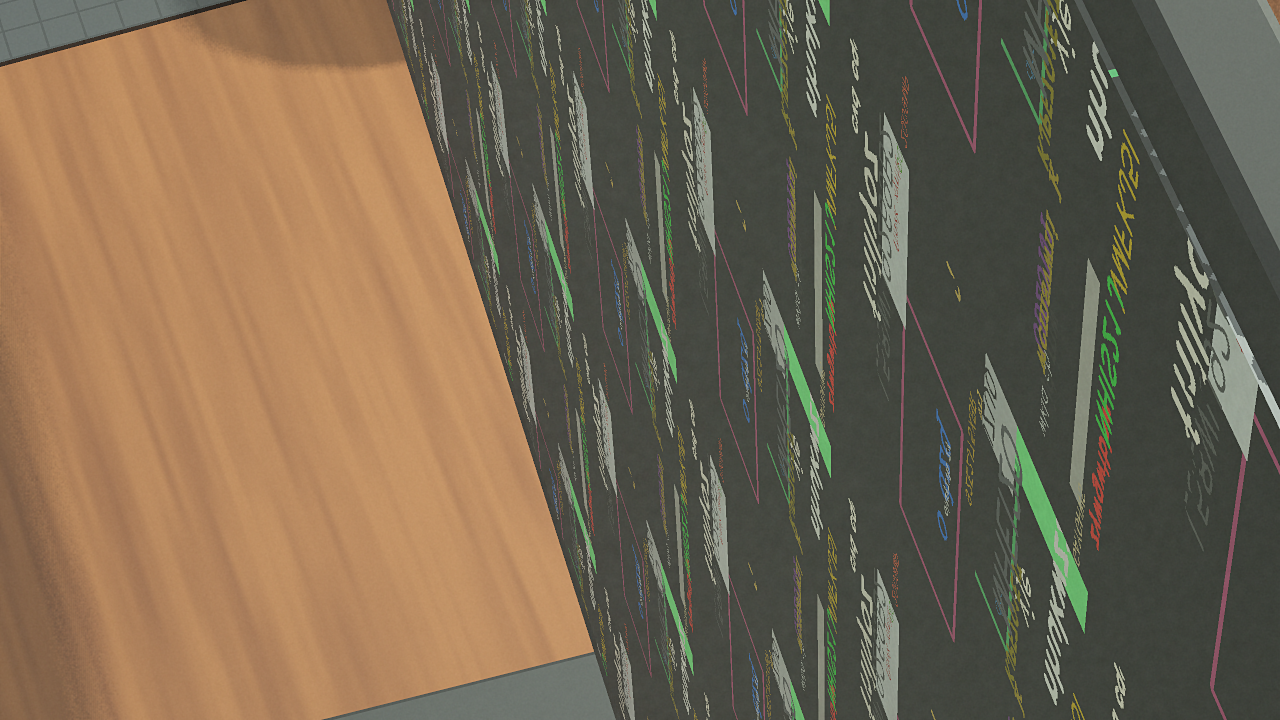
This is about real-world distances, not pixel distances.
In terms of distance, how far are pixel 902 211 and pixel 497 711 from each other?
0.432m

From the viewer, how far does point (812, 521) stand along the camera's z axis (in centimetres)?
39.3

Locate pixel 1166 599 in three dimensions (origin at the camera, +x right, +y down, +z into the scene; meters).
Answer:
(0.036, 0.017, 0.258)

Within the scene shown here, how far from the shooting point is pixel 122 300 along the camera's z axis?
2.676 ft

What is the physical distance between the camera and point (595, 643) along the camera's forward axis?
0.644 meters

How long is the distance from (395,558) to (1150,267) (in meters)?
0.536

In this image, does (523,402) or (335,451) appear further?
(335,451)

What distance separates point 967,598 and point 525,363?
324 millimetres

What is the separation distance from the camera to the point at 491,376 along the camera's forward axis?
798mm

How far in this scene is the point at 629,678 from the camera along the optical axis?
600 millimetres

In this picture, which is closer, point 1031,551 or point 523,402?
point 1031,551

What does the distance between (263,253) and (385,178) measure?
0.033 metres

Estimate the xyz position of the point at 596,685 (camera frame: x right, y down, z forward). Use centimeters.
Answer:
(-0.9, 6.4, 73.7)

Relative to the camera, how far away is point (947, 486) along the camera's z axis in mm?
321

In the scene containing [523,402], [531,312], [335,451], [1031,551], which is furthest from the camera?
[335,451]

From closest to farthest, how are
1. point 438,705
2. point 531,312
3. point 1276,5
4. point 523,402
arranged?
point 531,312 < point 523,402 < point 438,705 < point 1276,5

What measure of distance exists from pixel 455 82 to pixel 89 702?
174 mm

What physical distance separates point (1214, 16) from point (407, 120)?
0.621 metres

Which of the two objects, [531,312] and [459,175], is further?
[459,175]

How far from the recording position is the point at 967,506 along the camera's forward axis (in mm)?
315

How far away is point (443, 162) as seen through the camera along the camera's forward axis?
705 millimetres

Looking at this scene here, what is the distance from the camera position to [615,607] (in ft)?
1.955

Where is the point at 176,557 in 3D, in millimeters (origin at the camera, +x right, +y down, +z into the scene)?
(-96, 41, 772)
